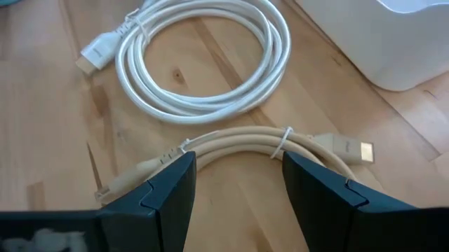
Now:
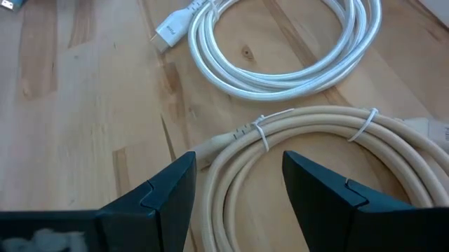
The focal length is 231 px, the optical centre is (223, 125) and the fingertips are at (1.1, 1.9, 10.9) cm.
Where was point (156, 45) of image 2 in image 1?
[82, 67]
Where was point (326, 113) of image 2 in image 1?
[249, 133]
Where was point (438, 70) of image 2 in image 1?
[340, 91]
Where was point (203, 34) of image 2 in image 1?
[131, 58]
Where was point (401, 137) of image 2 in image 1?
[311, 152]
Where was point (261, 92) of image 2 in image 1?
[189, 115]
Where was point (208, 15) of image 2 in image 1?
[137, 39]
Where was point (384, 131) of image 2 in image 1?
[297, 148]
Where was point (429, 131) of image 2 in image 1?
[333, 145]
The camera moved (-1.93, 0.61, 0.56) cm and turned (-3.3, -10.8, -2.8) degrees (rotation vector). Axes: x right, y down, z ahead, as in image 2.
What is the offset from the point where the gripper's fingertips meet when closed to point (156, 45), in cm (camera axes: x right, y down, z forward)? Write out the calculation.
Same point in image 1: (82, 67)
Lens distortion: small
Without the rotation = (82, 67) rotated by (3.3, 10.8, 2.8) degrees = (137, 53)
Disparity in x = 137 - 156 = -19 px
Pixels from centre = 137 - 223 = -86 px
Depth = (focal length * move right - pixels from centre * move ahead) / disparity = (231 * (-1.93) - (-86) * 0.56) / (-19) = (-445.83 - (-48.16)) / (-19) = -397.67 / (-19) = 20.9 cm
Right of the camera = (x - centre x) * depth / focal length = (156 - 223) * 20.9 / 231 = -6.1 cm
Down from the camera = (y - centre y) * depth / focal length = (45 - 125) * 20.9 / 231 = -7.2 cm
Offset = (right, down, depth) - fingertips = (-6.1, -7.2, 20.9) - (1.1, 1.9, 10.9) = (-7.2, -9.1, 10.0) cm
Between the fingers? no
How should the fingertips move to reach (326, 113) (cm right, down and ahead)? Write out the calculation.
Same point in image 1: (249, 133)
Lens distortion: small
Without the rotation = (249, 133) rotated by (3.3, 10.8, 2.8) degrees = (294, 122)
Disparity in x = 294 - 326 = -32 px
Pixels from centre = 294 - 223 = 71 px
Depth = (focal length * move right - pixels from centre * move ahead) / disparity = (231 * (-1.93) - 71 * 0.56) / (-32) = (-445.83 - 39.76) / (-32) = -485.59 / (-32) = 15.2 cm
Right of the camera = (x - centre x) * depth / focal length = (326 - 223) * 15.2 / 231 = 6.8 cm
Down from the camera = (y - centre y) * depth / focal length = (113 - 125) * 15.2 / 231 = -0.8 cm
Offset = (right, down, depth) - fingertips = (6.8, -0.8, 15.2) - (1.1, 1.9, 10.9) = (5.7, -2.7, 4.3) cm
Between the fingers? no
